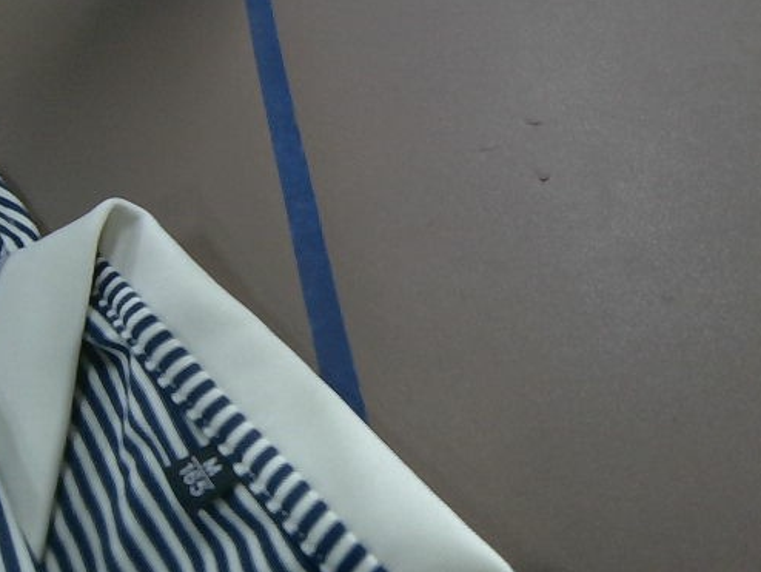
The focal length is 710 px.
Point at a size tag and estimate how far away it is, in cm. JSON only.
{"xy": [202, 475], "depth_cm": 17.8}
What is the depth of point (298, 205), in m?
0.228
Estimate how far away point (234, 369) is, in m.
0.191
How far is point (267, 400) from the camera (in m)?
0.185
